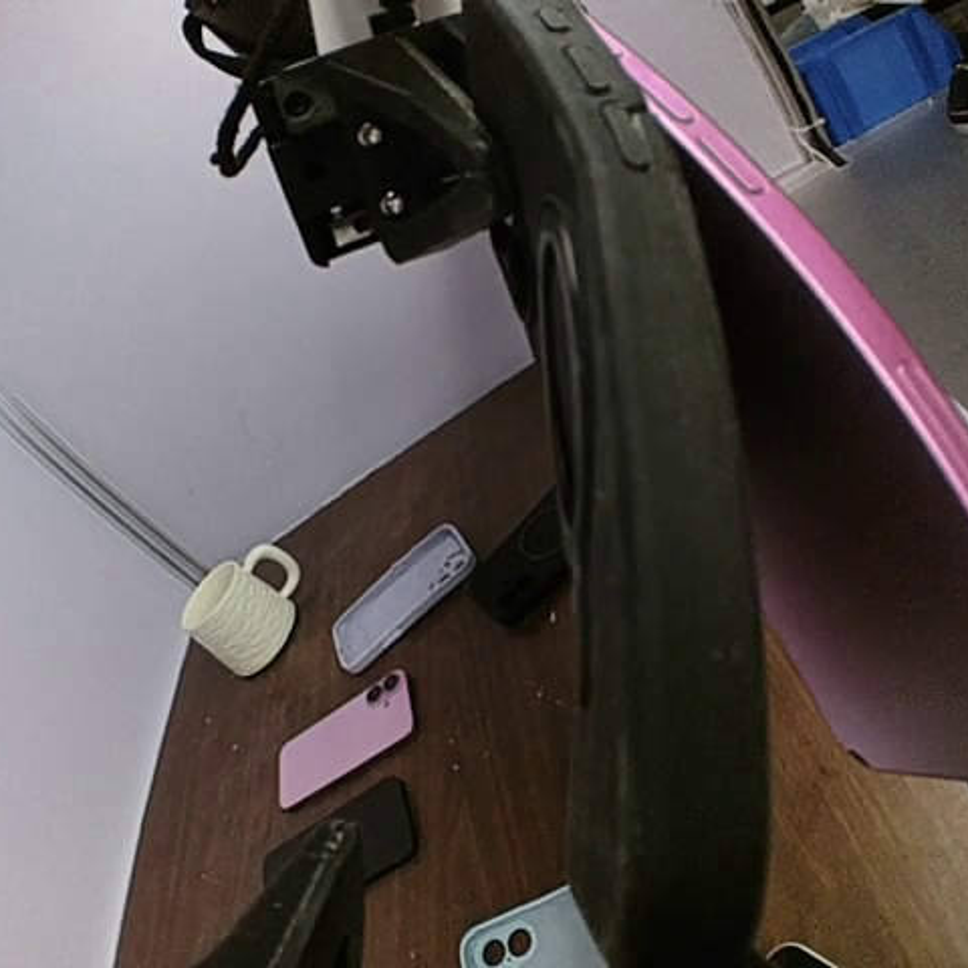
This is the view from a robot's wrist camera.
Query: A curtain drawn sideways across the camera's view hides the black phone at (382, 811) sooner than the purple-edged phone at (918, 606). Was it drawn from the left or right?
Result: Left
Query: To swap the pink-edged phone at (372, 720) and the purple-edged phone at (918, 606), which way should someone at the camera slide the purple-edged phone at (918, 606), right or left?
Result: Left
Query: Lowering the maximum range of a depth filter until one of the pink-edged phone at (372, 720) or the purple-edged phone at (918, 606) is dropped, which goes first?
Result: The pink-edged phone
